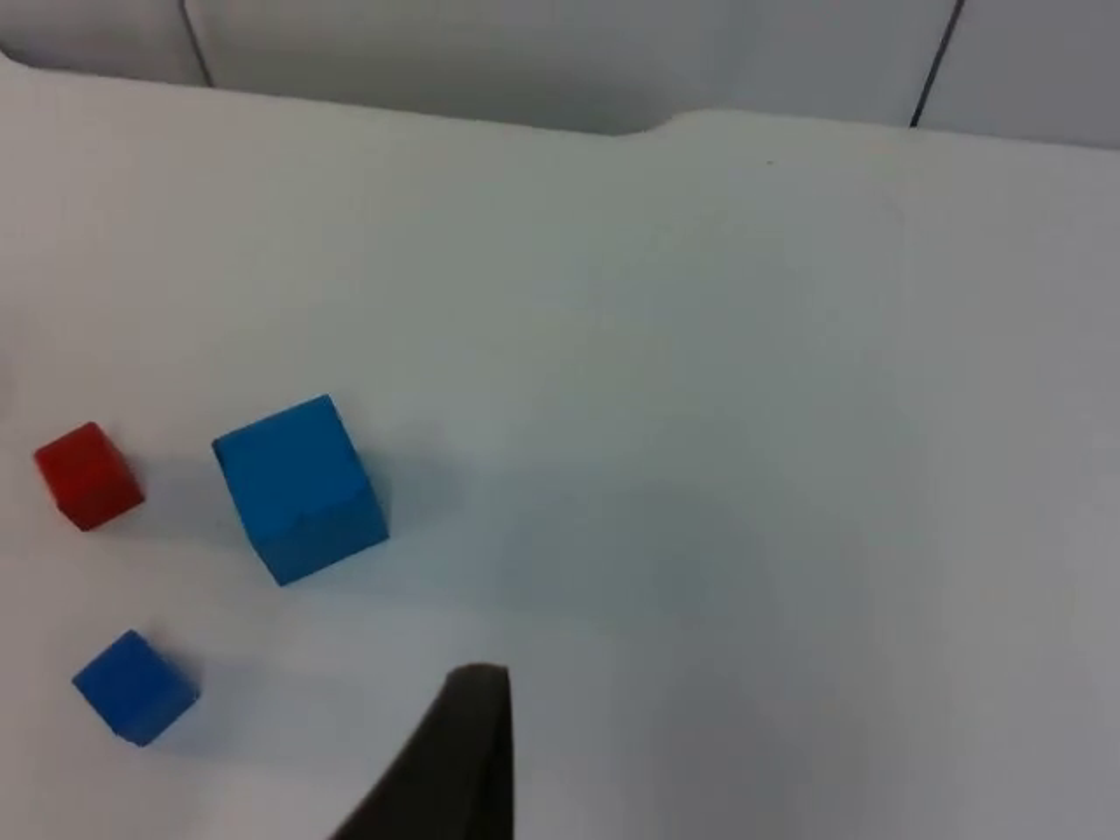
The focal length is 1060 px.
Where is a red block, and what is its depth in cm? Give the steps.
Position in the image: (88, 473)
Edge pixels: (65, 435), (111, 519)
Size in pixels = sqrt((111 - 65)^2 + (519 - 435)^2) = 96 px
True size: about 4.0 cm
Depth = focal length * true size / size in pixels = 1060 * 4.0 / 96 = 44.2 cm
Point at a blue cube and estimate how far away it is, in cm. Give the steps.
Position in the image: (301, 490)
Edge pixels: (270, 417), (331, 563)
Size in pixels = sqrt((331 - 270)^2 + (563 - 417)^2) = 158 px
True size: about 6.6 cm
Depth = focal length * true size / size in pixels = 1060 * 6.6 / 158 = 44.3 cm
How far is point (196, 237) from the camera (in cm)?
55.0
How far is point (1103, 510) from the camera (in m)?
0.469
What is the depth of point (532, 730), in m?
0.421
